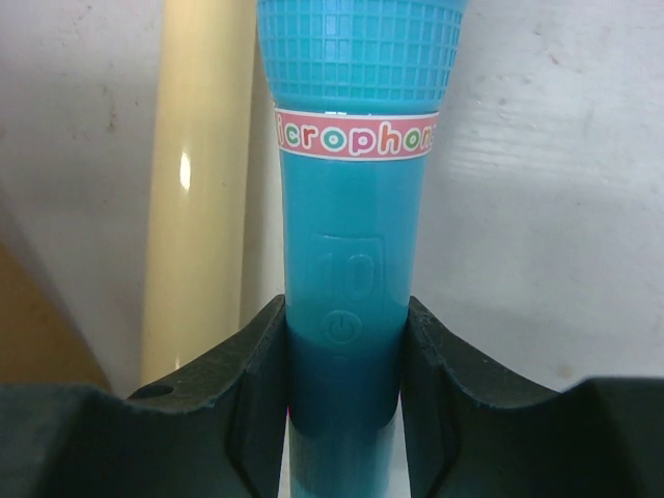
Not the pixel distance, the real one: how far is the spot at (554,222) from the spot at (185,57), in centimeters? 13.5 centimeters
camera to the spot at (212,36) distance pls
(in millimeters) 149 millimeters
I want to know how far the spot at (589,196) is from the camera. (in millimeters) 145 millimeters
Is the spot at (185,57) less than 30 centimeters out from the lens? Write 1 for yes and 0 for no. 1
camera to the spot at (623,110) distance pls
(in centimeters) 13.9 centimeters
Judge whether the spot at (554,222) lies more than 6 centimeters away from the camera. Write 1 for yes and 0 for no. 1
